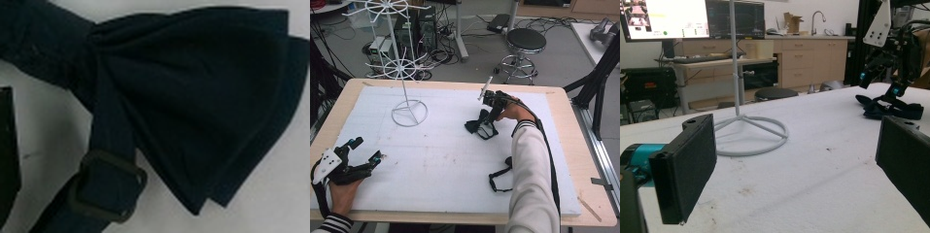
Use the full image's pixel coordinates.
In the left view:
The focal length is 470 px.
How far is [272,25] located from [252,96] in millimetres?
15

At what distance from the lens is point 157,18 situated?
0.308ft

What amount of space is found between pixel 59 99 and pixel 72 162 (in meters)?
0.016

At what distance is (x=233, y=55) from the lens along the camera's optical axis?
0.093 m

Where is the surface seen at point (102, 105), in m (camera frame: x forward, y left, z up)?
(0.087, 0.010, 0.002)

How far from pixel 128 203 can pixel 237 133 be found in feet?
0.086

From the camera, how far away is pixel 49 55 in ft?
0.329

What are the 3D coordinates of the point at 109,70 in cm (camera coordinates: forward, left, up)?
(9.6, 0.9, 0.9)

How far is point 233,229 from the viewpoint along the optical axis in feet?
0.425

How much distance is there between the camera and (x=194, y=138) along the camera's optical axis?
98 millimetres

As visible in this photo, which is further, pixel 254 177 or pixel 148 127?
pixel 254 177

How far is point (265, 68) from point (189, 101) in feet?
0.053

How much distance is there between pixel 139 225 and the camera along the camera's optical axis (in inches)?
4.93

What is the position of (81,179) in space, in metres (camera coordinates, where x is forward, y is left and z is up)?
(0.082, 0.013, -0.011)

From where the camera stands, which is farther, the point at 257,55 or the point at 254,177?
the point at 254,177

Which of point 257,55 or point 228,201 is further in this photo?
point 228,201

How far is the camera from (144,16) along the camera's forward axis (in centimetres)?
9.7

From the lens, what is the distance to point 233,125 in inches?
3.75

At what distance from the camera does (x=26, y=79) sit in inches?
4.66

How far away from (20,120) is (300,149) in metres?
0.076
